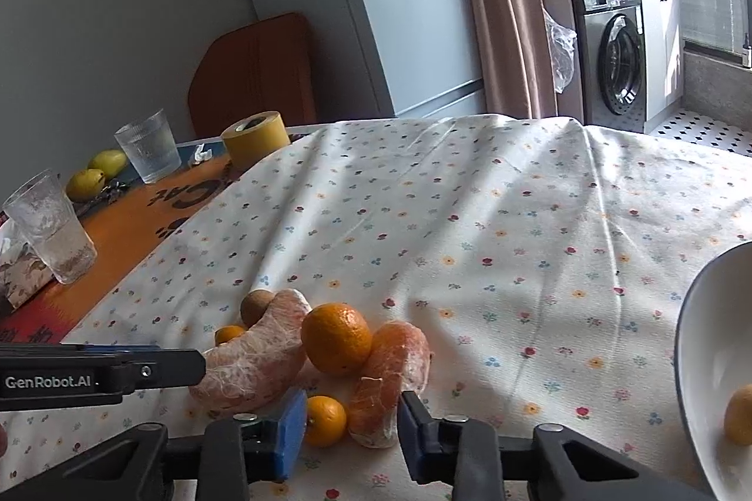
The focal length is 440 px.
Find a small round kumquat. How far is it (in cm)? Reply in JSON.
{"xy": [324, 420], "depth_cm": 19.7}
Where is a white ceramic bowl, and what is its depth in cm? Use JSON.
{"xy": [702, 317], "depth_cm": 15.7}
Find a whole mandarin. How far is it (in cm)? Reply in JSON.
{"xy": [336, 338], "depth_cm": 21.8}
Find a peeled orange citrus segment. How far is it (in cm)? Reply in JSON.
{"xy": [386, 382], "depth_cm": 20.1}
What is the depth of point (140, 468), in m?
0.069
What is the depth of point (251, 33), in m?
1.027
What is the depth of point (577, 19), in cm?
112.8
